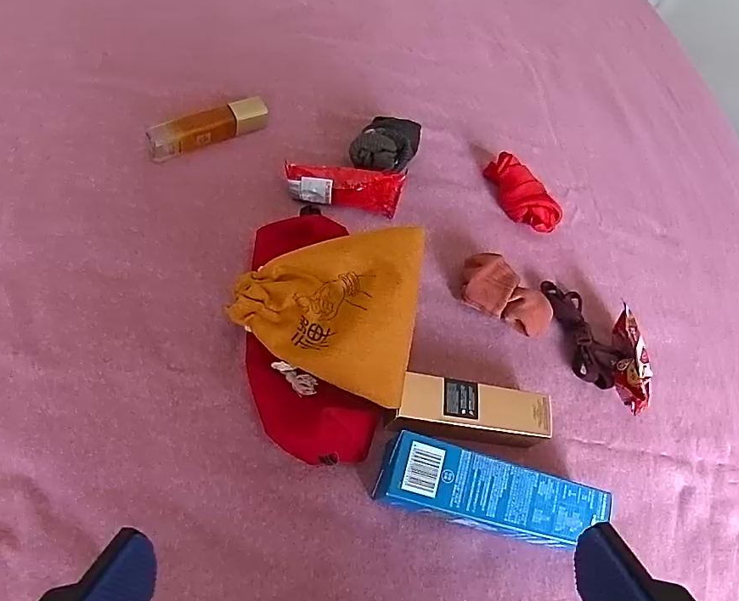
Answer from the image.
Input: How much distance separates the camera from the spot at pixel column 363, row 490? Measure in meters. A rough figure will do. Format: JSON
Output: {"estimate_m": 0.35}
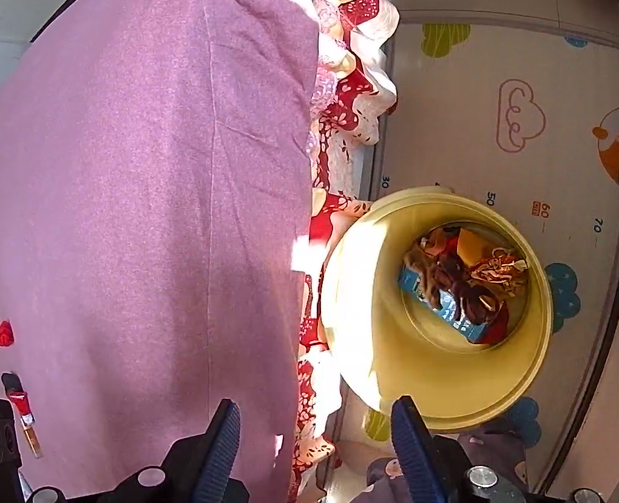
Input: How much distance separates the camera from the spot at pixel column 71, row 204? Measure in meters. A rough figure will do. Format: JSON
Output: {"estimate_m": 0.32}
